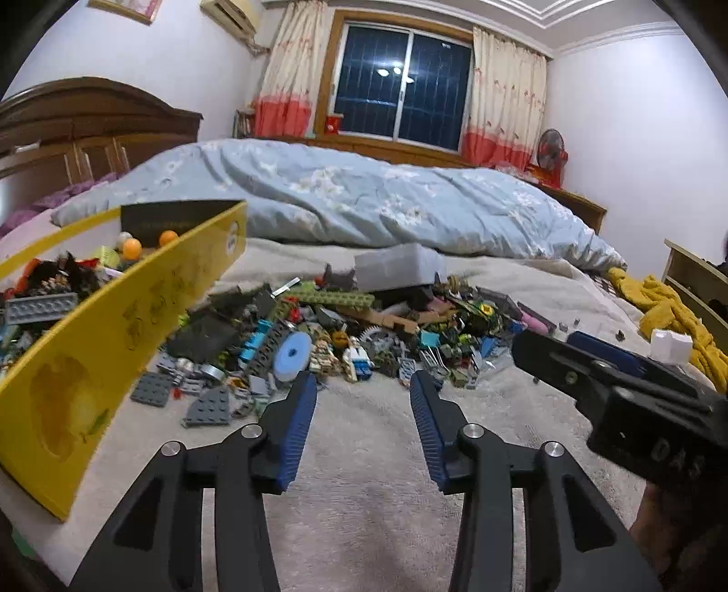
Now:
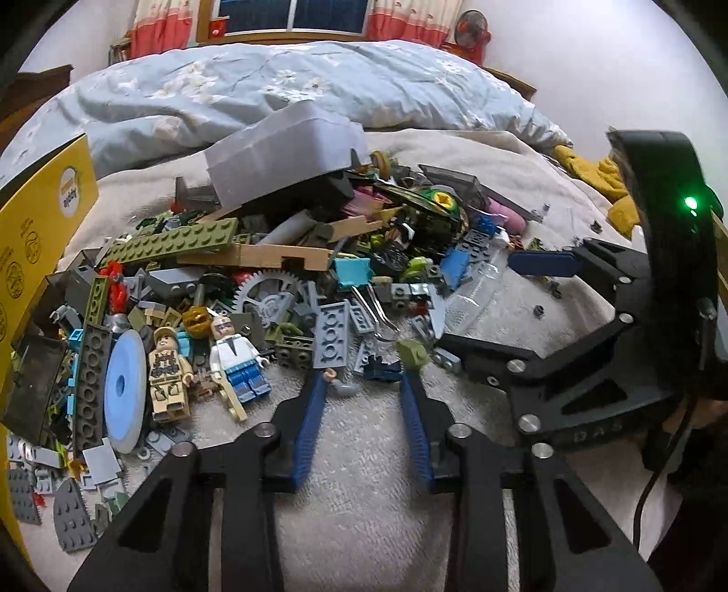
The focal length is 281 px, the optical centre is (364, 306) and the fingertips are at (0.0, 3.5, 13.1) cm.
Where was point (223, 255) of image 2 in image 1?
[363, 313]
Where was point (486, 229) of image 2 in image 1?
[514, 330]
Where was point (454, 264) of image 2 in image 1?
[486, 345]
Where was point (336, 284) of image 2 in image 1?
[418, 343]
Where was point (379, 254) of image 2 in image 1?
[444, 333]
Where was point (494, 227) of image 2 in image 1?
[519, 330]
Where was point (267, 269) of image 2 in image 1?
[382, 326]
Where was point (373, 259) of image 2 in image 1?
[441, 334]
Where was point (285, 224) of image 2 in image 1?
[394, 306]
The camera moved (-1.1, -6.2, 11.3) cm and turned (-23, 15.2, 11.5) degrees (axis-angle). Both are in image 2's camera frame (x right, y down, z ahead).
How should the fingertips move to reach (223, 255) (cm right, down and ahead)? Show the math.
Match in image 1: (363, 313)
Lens distortion: too large to triangulate
Depth ~ 12.0 cm
Right of the camera ~ -6.7 cm
Down from the camera ~ -2.4 cm
From the fingertips = (right, down, depth) - fingertips = (-6.7, -2.4, 12.0) - (0.0, 3.5, 13.1) = (-6.7, -5.9, -1.1) cm
Is that point where the fingertips would close? no
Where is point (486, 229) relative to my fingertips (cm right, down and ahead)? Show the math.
Match in image 1: (514, 330)
Lens distortion: too large to triangulate
Depth ~ 19.9 cm
Right of the camera ~ 9.5 cm
Down from the camera ~ -6.0 cm
From the fingertips = (right, down, depth) - fingertips = (9.5, -6.0, 19.9) - (0.0, 3.5, 13.1) = (9.5, -9.5, 6.8) cm
Is that point where the fingertips would close? no
